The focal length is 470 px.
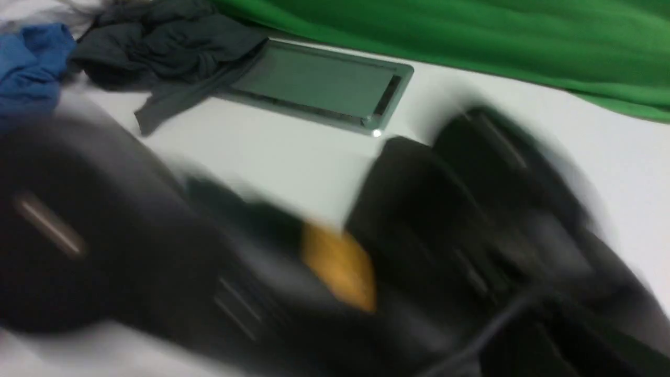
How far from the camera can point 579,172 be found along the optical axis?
46.8 cm

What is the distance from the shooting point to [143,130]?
0.610m

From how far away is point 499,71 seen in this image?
0.550m

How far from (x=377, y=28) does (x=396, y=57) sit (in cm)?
4.5

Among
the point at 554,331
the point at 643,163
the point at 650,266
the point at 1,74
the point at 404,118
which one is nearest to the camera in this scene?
the point at 554,331

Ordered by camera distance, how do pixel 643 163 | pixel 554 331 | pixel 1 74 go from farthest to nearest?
pixel 1 74 → pixel 643 163 → pixel 554 331

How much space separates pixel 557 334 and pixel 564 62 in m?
0.486

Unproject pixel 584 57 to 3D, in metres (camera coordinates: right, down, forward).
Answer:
(0.246, -0.143, 0.489)

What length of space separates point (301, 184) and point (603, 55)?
33.3cm

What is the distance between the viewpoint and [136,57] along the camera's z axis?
62.6 cm

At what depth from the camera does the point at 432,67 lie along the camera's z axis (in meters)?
0.581

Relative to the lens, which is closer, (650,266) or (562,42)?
(650,266)

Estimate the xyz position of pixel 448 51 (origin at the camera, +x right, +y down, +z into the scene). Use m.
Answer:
(0.121, -0.171, 0.558)

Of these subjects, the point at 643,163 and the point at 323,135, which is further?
the point at 323,135

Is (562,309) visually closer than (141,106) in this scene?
Yes

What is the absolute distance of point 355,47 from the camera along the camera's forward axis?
61.3 centimetres

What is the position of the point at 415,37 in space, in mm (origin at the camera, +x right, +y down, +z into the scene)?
(84, -189, 562)

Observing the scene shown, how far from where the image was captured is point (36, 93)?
0.641 metres

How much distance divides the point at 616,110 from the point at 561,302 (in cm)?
47.9

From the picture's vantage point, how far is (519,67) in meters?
0.533

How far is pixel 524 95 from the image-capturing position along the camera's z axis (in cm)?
53.3

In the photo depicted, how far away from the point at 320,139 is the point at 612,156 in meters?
0.302

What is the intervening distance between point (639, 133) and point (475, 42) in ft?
0.635
